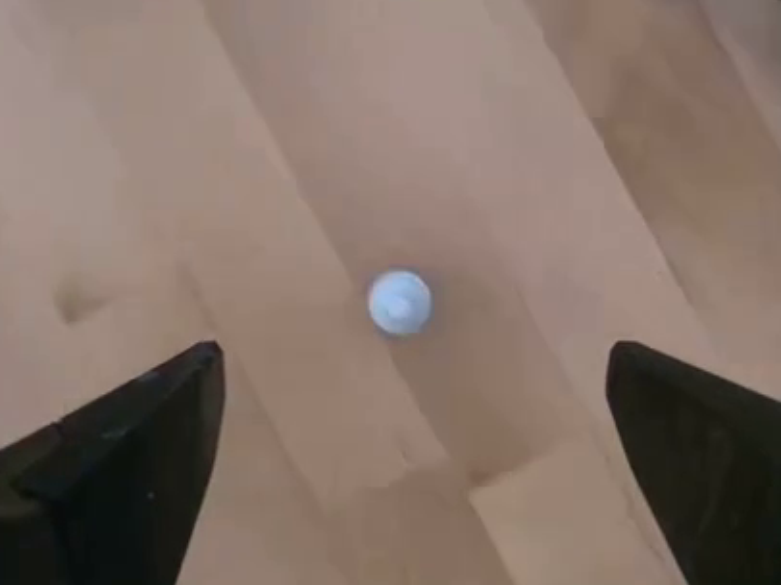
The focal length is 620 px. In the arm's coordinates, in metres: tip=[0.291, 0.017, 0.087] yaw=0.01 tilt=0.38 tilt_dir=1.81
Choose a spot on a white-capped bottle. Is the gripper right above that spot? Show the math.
White-capped bottle: at (399, 303)
Going straight down, the gripper lands at: (416, 336)
Error right in the image ≈ -0.005 m
Error up in the image ≈ 0.012 m
Image right, in the arm's axes = (cos(yaw), sin(yaw)) = (cos(0.01), sin(0.01)) = (1.000, 0.010)
Image up, in the arm's axes = (-sin(yaw), cos(yaw)) = (-0.010, 1.000)
Move = error right × image right + error up × image up = -0.005 × (1.000, 0.010) + 0.012 × (-0.010, 1.000) = (-0.005, 0.012) m
Target = tip + move = (0.291, 0.017) + (-0.005, 0.012) = (0.286, 0.029) m
Length of the move = √((-0.005)² + 0.012²) = 0.013 m
Lined up (within 0.02 m)? 0.013 < 0.02, so yes
